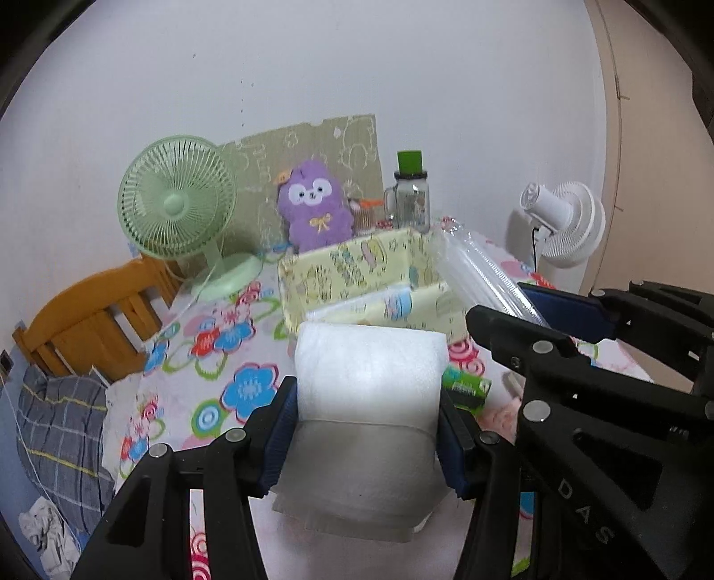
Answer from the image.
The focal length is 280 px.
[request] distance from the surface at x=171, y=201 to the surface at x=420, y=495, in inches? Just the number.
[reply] 18
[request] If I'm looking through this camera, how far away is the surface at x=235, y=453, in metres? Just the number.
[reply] 0.07
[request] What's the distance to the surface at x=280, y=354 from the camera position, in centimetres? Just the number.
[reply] 35
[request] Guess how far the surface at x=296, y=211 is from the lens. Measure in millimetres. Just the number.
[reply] 526
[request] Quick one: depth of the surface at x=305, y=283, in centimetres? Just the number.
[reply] 37
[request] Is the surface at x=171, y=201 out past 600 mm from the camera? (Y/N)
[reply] N.
